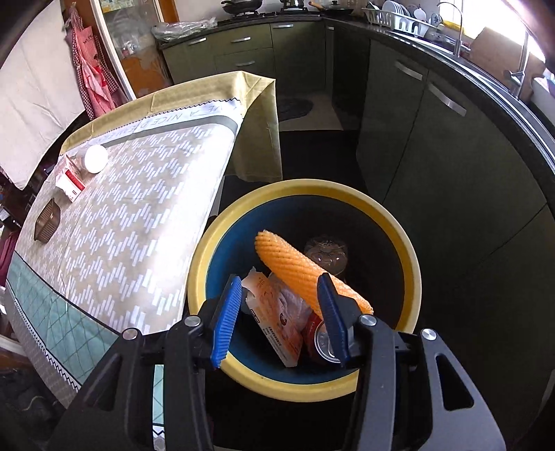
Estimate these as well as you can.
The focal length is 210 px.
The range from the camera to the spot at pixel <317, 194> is 24.5 cm.
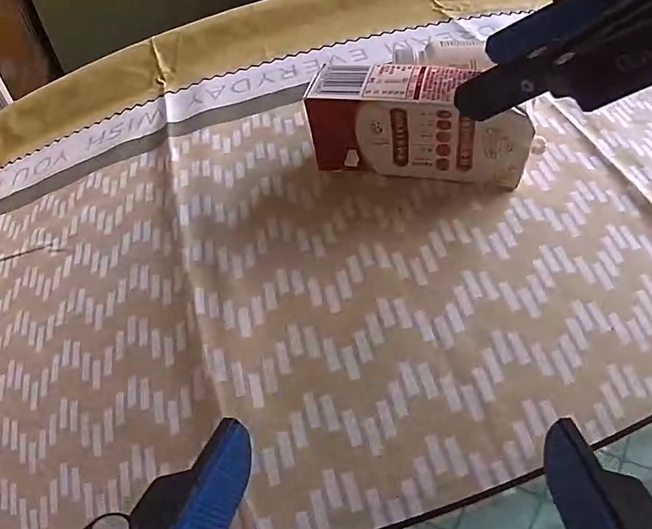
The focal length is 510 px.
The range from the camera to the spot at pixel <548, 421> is 17.8 cm.
